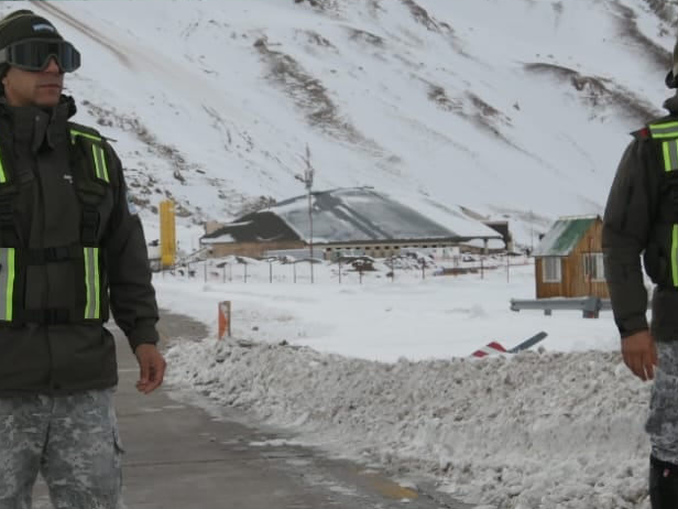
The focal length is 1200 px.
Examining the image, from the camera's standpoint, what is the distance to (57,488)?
3653mm

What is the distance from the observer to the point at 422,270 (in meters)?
49.2

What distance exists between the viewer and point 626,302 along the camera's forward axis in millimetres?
4516

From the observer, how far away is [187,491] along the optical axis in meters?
7.04

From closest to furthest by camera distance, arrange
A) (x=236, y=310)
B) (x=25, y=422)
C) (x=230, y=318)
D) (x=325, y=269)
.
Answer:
(x=25, y=422)
(x=230, y=318)
(x=236, y=310)
(x=325, y=269)

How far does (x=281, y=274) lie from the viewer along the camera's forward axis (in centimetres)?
4834

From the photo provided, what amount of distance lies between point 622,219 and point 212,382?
26.3 ft

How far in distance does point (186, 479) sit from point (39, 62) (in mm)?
4271

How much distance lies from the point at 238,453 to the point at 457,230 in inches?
2139

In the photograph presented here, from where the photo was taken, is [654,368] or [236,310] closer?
[654,368]

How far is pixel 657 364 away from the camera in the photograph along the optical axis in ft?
15.1

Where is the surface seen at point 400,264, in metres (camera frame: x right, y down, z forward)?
(2.63, 0.46, 53.60)

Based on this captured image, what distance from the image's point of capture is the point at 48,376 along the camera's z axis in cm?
350

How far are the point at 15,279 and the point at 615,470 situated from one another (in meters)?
3.92

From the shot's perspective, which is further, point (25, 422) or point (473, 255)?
point (473, 255)

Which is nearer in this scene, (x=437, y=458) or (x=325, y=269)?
(x=437, y=458)

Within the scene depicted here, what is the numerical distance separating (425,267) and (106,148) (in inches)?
1851

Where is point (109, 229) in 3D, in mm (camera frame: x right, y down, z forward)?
(-733, -79, 3787)

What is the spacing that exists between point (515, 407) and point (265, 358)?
14.3ft

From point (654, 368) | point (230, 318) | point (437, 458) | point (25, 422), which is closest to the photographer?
point (25, 422)

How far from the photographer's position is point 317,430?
9340 mm

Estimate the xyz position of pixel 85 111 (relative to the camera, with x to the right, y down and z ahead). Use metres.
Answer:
(-14.97, -8.41, 69.88)

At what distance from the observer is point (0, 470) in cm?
352
